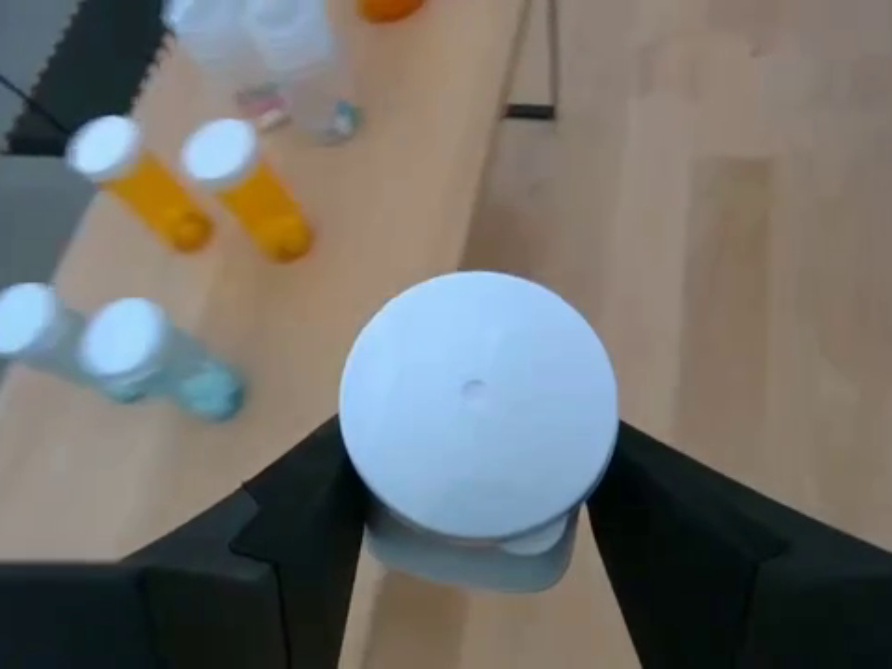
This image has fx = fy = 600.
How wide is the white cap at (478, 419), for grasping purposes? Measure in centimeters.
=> 3.8 cm
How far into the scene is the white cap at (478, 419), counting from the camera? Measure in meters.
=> 0.080 m
